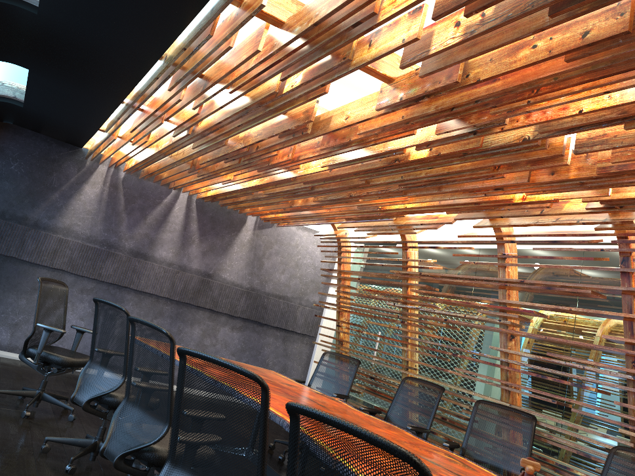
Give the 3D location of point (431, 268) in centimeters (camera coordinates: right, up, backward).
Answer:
(133, -35, -678)

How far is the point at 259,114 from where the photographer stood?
14.9 ft

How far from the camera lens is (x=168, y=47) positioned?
3.96 meters

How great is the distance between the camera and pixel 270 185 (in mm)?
7131

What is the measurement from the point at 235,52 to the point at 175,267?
6041mm

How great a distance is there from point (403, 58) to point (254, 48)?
0.94m

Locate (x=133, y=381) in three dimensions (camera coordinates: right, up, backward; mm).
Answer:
(-1170, -898, -3852)

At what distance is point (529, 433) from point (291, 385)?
94.7 inches

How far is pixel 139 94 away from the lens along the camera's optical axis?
15.8ft

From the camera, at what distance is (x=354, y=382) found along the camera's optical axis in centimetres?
968

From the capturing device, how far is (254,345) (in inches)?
393

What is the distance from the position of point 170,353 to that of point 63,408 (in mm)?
3523

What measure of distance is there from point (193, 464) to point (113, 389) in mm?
2215

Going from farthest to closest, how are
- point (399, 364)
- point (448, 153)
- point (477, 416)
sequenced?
point (399, 364) > point (477, 416) > point (448, 153)

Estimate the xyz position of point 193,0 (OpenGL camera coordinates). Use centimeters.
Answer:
(-72, 137, -319)

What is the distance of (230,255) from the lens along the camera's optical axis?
978cm

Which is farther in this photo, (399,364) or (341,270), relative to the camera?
(341,270)

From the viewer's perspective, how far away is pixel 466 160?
4.35 metres

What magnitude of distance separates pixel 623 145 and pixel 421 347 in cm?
397

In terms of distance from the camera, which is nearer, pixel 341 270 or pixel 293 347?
pixel 341 270

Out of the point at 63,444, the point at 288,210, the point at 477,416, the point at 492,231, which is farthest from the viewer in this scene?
the point at 288,210

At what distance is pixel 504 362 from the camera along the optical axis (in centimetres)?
598

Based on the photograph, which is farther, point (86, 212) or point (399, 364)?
point (86, 212)
